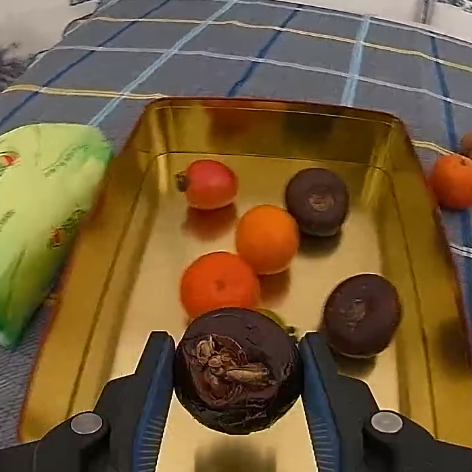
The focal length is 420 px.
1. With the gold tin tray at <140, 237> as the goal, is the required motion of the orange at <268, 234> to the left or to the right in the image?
left
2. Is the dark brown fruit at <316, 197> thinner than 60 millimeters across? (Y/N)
Y
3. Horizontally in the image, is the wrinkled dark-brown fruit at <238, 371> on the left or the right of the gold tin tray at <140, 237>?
right
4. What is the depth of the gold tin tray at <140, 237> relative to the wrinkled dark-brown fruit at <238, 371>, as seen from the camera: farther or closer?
farther
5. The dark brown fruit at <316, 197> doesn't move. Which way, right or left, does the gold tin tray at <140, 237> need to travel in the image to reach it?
right
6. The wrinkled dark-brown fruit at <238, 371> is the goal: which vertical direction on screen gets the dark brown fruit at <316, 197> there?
down
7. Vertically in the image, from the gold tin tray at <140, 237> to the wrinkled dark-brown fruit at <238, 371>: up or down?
down
